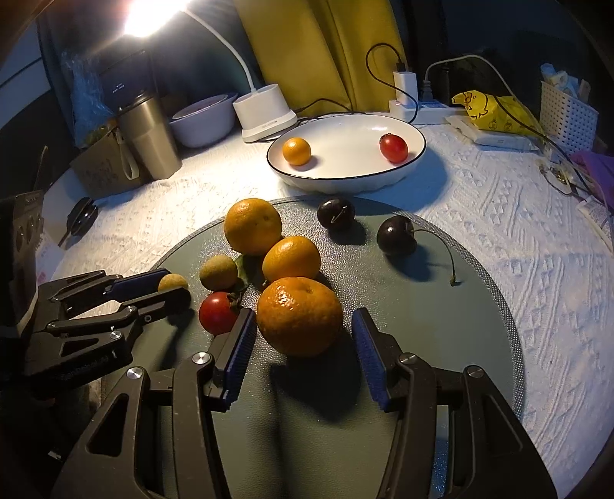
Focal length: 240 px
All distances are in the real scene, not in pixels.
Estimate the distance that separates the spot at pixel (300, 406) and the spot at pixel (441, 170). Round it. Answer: Roughly 25 centimeters.
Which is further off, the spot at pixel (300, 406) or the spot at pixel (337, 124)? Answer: My answer is the spot at pixel (337, 124).
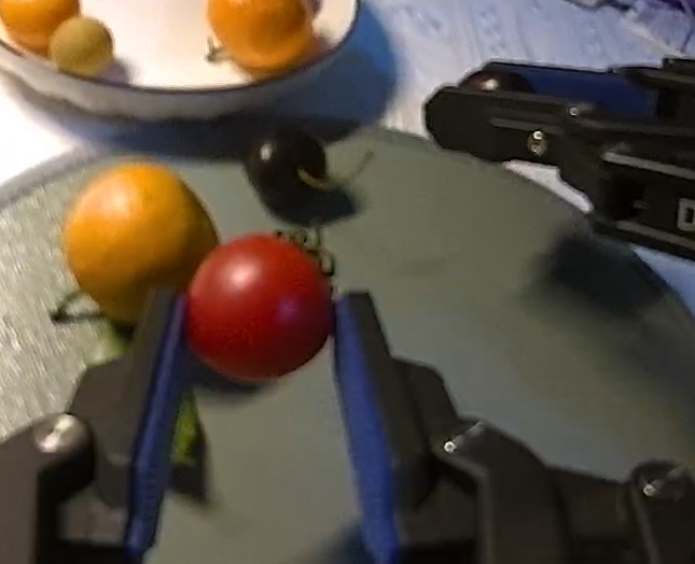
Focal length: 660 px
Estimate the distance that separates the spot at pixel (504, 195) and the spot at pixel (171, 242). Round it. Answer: Roughly 15 centimeters.
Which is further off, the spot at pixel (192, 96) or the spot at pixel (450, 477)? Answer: My answer is the spot at pixel (192, 96).
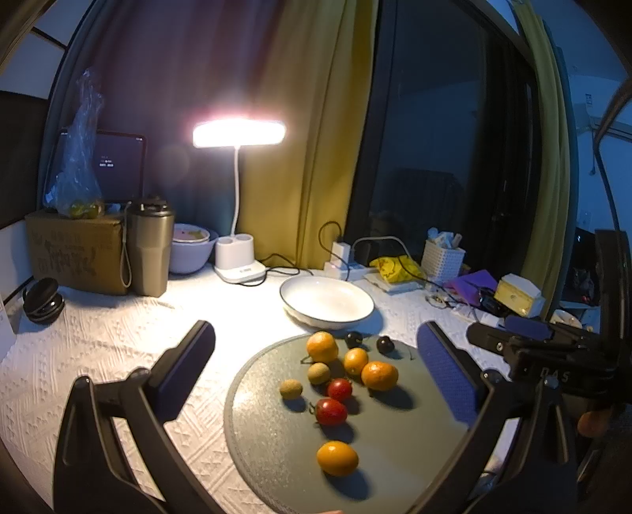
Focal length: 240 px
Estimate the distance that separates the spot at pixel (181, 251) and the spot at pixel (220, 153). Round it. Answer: Roughly 23 centimeters.
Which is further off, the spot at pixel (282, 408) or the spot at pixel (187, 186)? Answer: My answer is the spot at pixel (187, 186).
